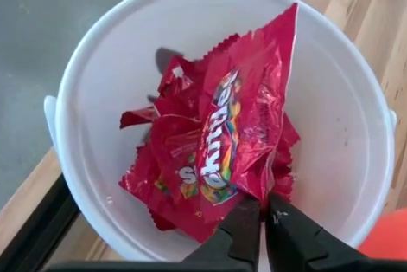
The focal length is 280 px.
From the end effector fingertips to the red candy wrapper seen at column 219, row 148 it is 0.03 m.
